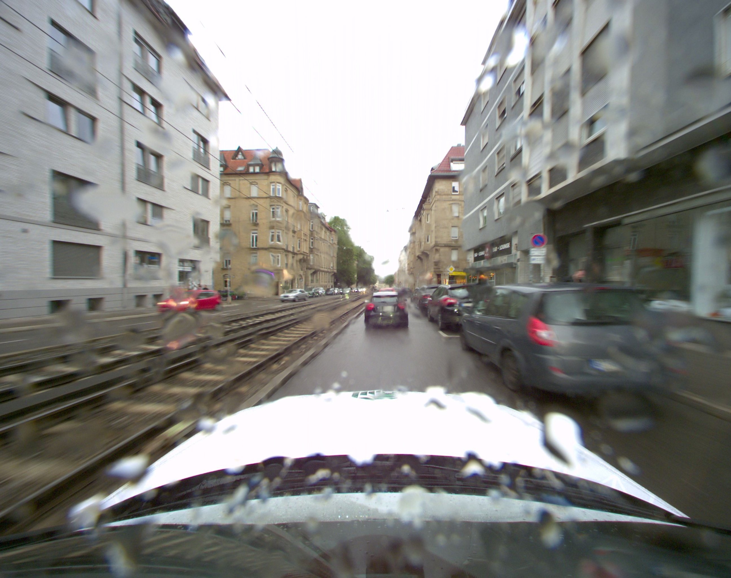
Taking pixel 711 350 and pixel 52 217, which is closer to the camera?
pixel 711 350

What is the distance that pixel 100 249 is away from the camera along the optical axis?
15.5m

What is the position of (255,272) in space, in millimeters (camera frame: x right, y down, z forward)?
(-17243, -2223, 41098)

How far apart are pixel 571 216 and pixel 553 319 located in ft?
29.7

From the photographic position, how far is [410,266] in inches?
2889

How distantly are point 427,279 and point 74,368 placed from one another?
44726 mm

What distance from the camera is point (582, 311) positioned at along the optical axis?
337 cm

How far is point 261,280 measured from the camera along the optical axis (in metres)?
41.1

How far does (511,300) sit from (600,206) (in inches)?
297

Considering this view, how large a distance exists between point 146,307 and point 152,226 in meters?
5.49

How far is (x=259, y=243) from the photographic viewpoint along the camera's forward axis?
40.9 m

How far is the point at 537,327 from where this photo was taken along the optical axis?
353cm

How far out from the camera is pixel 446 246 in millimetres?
39104

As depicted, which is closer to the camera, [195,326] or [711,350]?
[711,350]

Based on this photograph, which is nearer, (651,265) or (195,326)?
(651,265)

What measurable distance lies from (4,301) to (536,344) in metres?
19.3

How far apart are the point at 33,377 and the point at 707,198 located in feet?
44.7

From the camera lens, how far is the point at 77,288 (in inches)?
562

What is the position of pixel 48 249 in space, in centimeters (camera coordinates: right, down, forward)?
(-1532, -176, 1300)

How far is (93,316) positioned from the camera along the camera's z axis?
13939 millimetres

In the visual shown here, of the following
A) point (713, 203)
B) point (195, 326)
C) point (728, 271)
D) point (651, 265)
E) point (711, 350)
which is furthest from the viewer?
point (195, 326)

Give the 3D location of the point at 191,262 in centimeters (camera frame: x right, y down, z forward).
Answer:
(-1492, -204, 2276)

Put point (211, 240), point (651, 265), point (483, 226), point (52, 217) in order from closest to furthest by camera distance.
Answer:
1. point (651, 265)
2. point (52, 217)
3. point (483, 226)
4. point (211, 240)
